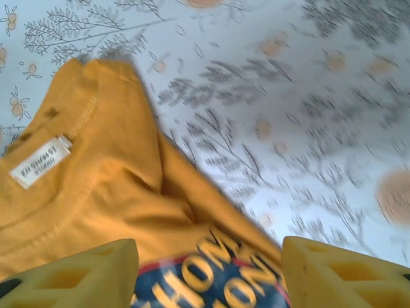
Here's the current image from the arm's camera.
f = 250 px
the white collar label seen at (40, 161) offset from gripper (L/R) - left by 12.7 centimeters
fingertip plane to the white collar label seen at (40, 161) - 10.0 centimeters
